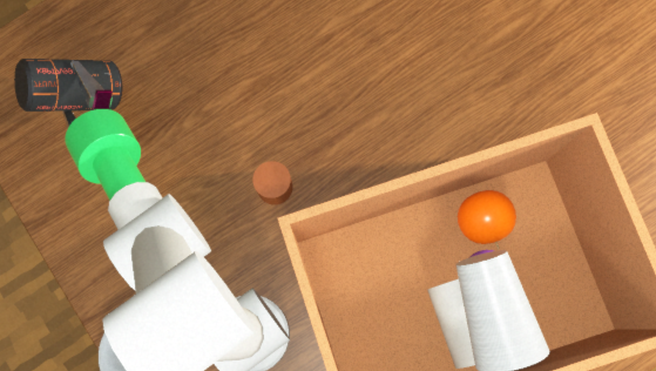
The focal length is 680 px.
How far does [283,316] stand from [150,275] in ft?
1.158

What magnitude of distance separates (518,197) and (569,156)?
97mm

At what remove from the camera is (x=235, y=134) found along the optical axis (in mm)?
959

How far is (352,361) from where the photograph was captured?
890mm

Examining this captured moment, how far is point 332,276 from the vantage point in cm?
91.4

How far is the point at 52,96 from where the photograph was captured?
0.835 m

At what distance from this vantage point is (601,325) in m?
0.898

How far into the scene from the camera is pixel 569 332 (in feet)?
2.940

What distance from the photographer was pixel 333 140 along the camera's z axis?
0.956 metres

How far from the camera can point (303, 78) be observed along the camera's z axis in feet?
3.202

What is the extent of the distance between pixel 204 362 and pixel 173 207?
239mm

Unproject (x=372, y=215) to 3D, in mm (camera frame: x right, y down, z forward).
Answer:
(59, 40, 906)

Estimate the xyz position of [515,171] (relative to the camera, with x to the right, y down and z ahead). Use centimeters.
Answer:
(25.6, -1.8, 94.2)
